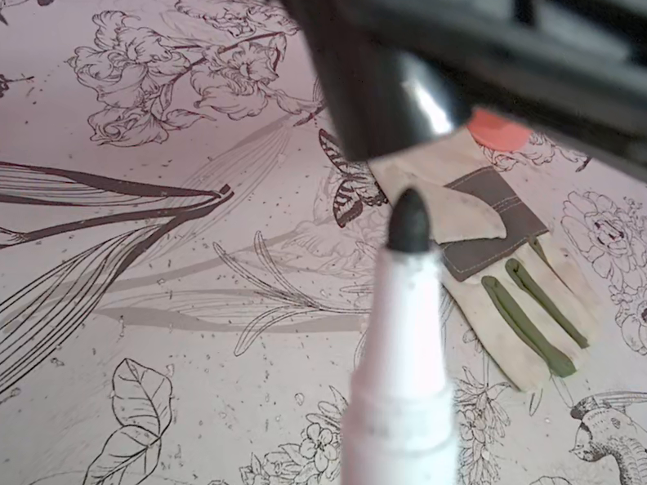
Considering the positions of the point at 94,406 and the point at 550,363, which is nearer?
the point at 94,406

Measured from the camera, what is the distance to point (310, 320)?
34.7cm

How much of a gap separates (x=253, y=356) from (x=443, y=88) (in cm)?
28.7

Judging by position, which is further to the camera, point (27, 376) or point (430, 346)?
point (27, 376)

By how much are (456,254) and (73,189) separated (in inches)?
10.15

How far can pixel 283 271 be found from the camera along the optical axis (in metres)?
0.360

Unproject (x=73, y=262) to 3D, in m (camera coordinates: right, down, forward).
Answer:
(-0.134, 0.010, 0.321)

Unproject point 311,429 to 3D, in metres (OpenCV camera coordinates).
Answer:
(-0.005, 0.096, 0.308)

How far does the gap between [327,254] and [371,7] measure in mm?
336

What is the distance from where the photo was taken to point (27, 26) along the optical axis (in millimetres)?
407

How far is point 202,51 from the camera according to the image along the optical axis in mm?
454

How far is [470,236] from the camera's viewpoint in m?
0.423

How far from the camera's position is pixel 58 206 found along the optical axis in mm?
337

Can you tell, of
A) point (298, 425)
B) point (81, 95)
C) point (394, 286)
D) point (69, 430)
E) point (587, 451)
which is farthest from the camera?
point (81, 95)

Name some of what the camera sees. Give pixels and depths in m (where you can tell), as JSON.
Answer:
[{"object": "cap", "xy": [423, 105], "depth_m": 0.049}, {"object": "white-barrelled pen", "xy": [399, 420]}]

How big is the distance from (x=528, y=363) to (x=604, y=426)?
0.070 m

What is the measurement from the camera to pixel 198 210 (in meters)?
0.366

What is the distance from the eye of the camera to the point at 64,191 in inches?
13.52
